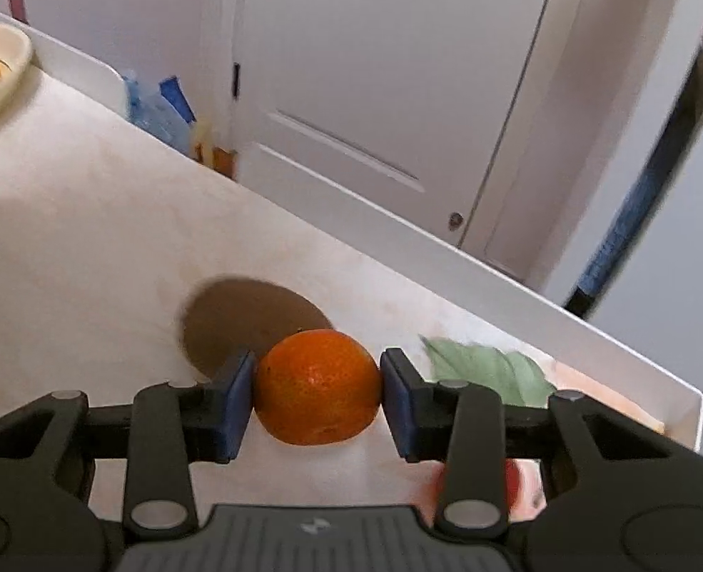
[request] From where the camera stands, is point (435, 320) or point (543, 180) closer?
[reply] Point (435, 320).
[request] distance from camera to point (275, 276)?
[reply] Approximately 26.5 cm.
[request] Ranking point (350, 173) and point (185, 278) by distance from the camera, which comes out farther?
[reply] Point (350, 173).
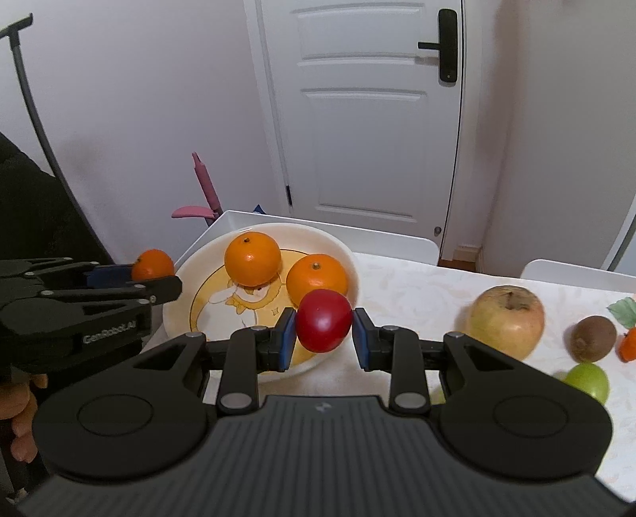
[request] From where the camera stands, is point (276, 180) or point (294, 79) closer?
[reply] Point (294, 79).
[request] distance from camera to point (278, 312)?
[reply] Approximately 29.0 cm.
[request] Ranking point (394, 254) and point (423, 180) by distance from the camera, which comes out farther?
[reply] Point (423, 180).
